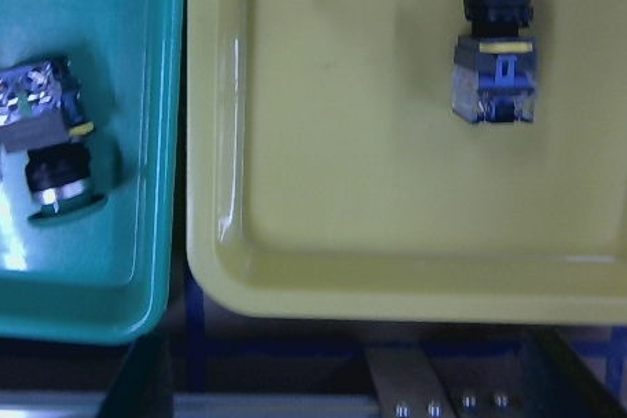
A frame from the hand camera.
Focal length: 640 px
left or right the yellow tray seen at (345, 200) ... right
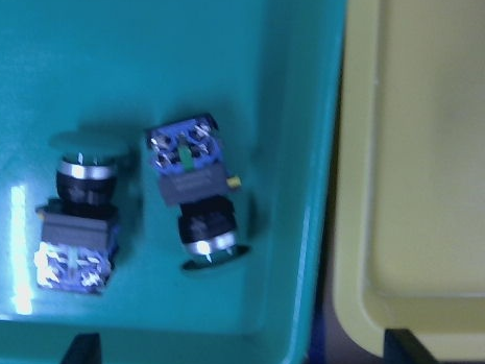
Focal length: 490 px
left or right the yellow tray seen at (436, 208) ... right
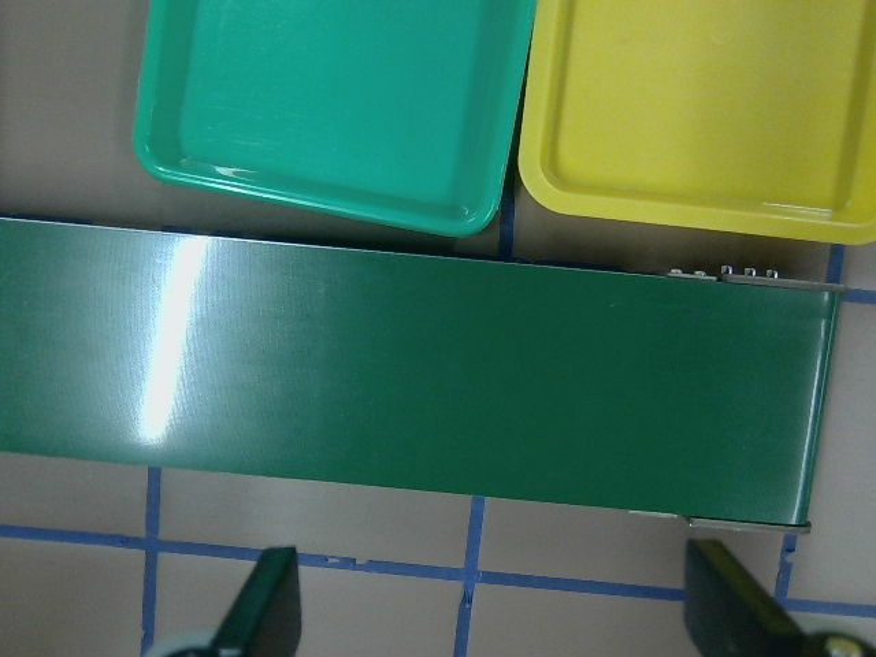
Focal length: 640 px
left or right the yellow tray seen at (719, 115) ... right
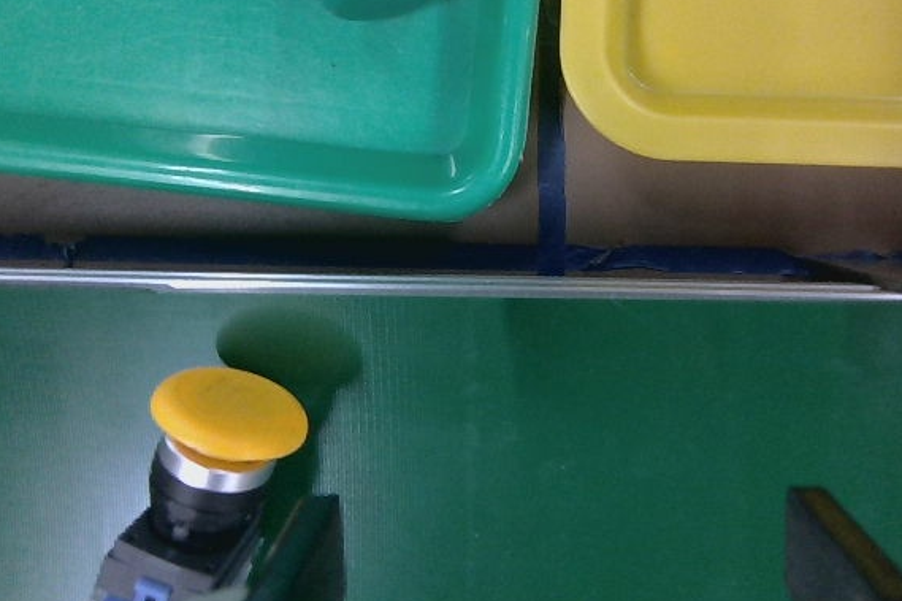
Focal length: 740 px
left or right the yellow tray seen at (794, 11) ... right
